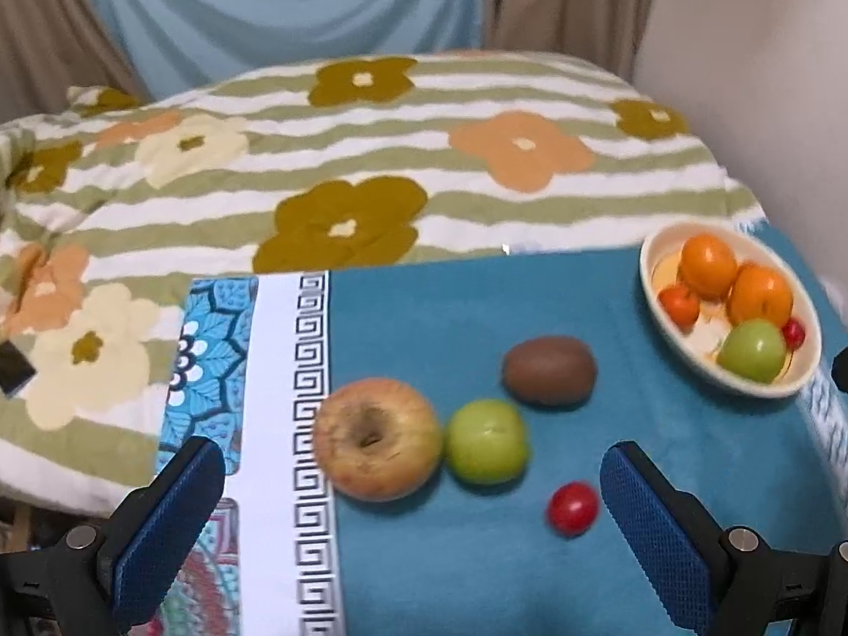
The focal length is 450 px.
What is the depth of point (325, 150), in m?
0.846
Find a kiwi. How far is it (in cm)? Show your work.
Position in the image: (550, 369)
Edge pixels: (549, 336), (549, 409)
Size in pixels = 409 − 336 = 73 px
True size ≈ 4.9 cm
Distance from the camera = focal length × true size ÷ size in pixels = 450 × 4.9 ÷ 73 = 30.2 cm
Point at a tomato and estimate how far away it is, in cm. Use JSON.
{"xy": [572, 508], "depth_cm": 23.2}
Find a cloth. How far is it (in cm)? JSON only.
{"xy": [491, 633], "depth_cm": 20.8}
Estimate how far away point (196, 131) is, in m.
0.889
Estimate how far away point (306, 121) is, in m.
0.929
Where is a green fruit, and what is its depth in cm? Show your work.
Position in the image: (486, 440)
Edge pixels: (444, 443), (529, 443)
Size in pixels = 529 − 444 = 85 px
True size ≈ 4.9 cm
Distance from the camera = focal length × true size ÷ size in pixels = 450 × 4.9 ÷ 85 = 25.9 cm
